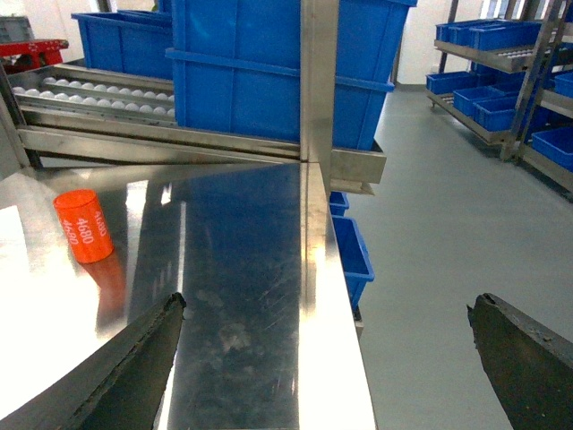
The capacitor is how far from the camera in cm? -> 43 cm
How long is the capacitor in reality in cm? -> 9 cm
